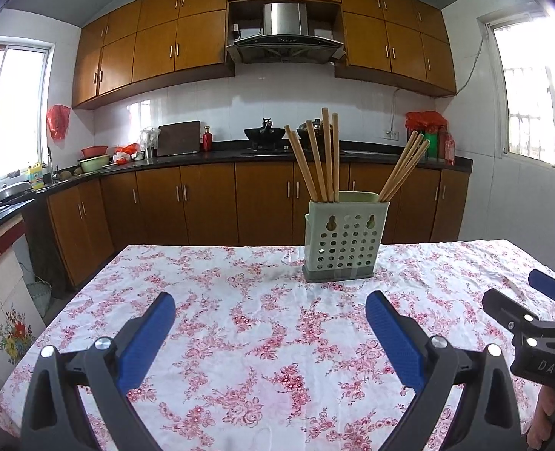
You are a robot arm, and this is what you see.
Operator: How far is point (275, 221) beyond point (168, 393) as seen from the camera? Use m. Reply in plain English.
Robot: Point (275, 221) is farther by 1.38 metres.
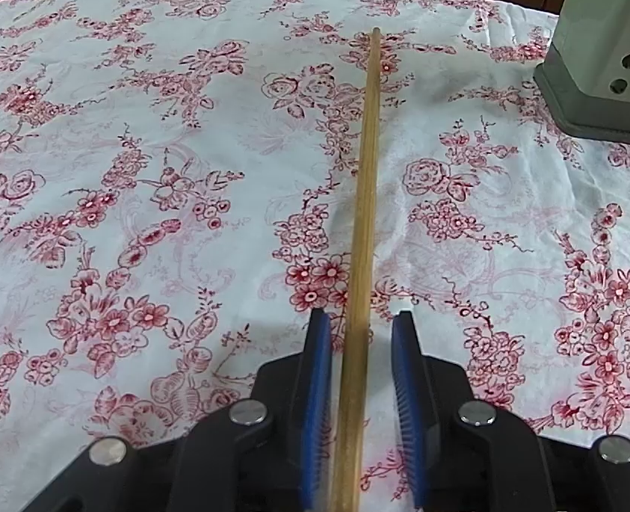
Operator: How far is point (342, 8) beyond point (217, 109) as seen from the camera? Use m. Reply in plain English.
Robot: Point (342, 8) is farther by 0.05 metres.
